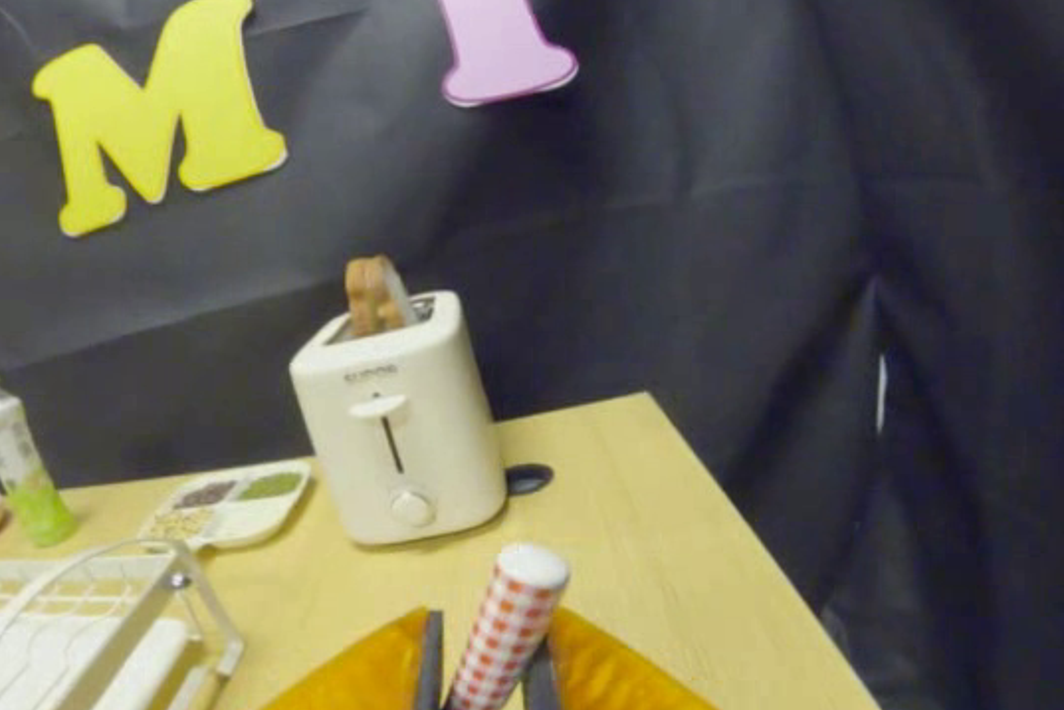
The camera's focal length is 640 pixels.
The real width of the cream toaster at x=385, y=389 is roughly one hundred twenty-four millimetres.
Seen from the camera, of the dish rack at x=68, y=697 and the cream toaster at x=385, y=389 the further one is the cream toaster.
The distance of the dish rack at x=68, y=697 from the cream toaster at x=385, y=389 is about two hundred eighty-eight millimetres.
